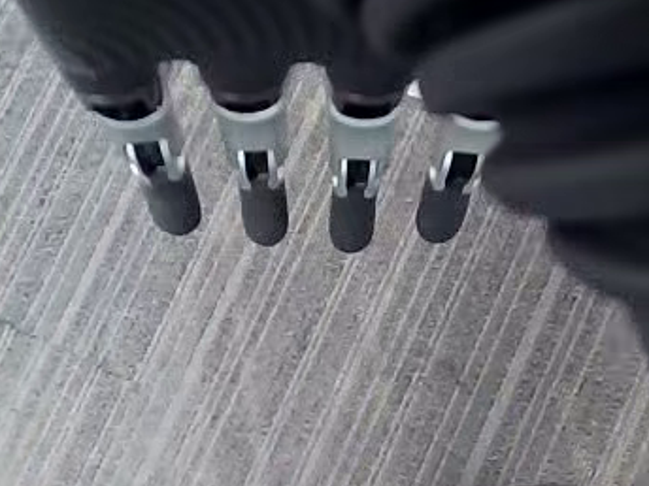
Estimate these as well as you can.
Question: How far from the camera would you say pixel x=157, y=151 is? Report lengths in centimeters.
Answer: 14.6 cm

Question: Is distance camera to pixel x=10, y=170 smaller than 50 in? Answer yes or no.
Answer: Yes

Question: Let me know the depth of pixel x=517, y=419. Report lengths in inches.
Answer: 20.8 in

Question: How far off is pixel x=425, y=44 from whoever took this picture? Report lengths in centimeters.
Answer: 6.8 cm

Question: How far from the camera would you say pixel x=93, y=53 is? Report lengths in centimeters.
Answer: 9.1 cm

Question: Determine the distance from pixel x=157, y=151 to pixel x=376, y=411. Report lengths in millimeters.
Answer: 463 mm

